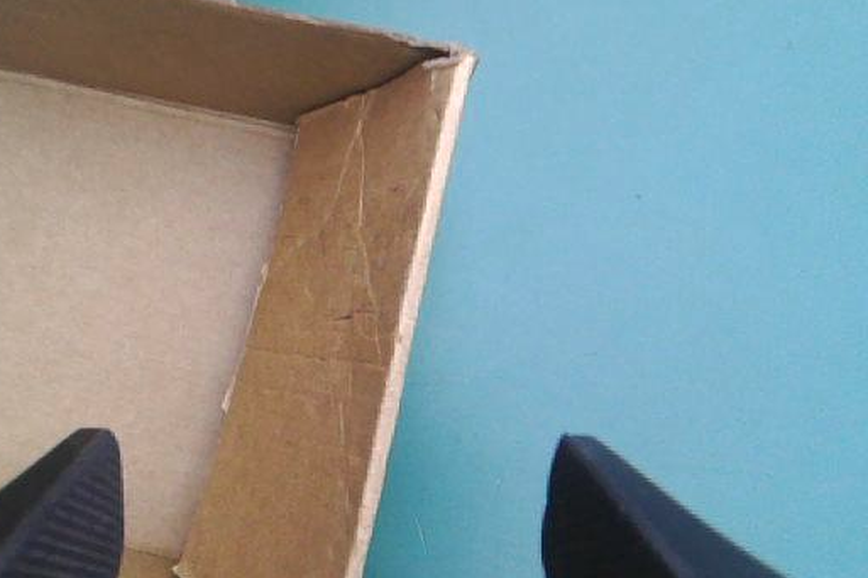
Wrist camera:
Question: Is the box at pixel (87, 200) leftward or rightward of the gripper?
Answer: left

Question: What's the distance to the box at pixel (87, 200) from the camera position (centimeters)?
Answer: 33.8 cm

